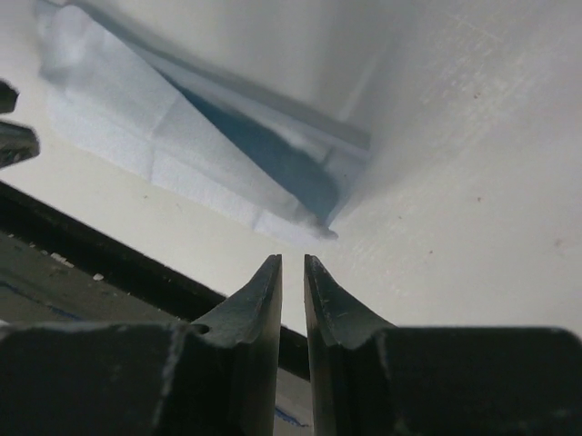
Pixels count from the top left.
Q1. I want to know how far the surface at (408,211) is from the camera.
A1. 15.2 cm.

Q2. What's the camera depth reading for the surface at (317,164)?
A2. 14.7 cm.

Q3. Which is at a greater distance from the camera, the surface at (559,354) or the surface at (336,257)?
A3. The surface at (336,257).

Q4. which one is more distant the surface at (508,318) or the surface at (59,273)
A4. The surface at (59,273).

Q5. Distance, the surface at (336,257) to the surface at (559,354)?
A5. 14.5 cm.

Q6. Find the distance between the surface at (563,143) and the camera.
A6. 12.2 cm.

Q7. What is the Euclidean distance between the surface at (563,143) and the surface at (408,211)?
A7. 5.8 cm.

